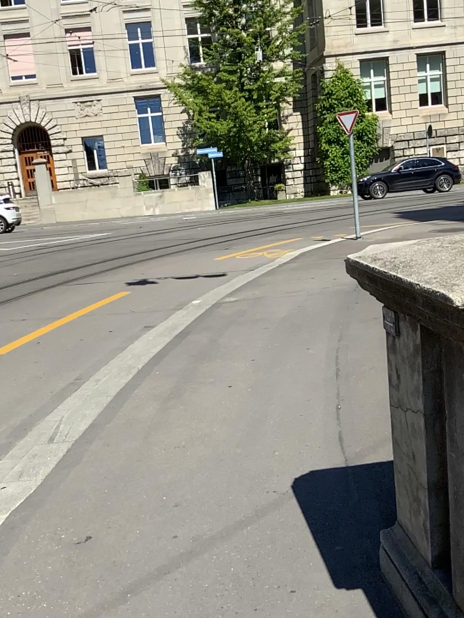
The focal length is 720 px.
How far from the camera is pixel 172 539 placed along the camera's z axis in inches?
106

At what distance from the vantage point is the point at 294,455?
11.5ft

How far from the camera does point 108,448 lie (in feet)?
12.4

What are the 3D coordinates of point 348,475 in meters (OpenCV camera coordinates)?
(0.51, 0.73, 3.12)

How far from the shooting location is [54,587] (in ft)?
8.15

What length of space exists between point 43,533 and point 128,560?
0.49 meters

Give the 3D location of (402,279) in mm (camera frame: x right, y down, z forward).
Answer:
(386, -66, 1635)

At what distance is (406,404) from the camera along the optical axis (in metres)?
1.95

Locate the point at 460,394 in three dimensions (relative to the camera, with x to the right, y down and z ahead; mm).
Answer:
(511, 192, 1615)

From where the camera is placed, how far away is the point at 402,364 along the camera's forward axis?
1951 millimetres

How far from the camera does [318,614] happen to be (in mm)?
2168

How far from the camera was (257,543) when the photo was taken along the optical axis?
8.57 ft

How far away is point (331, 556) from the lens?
2.48 meters
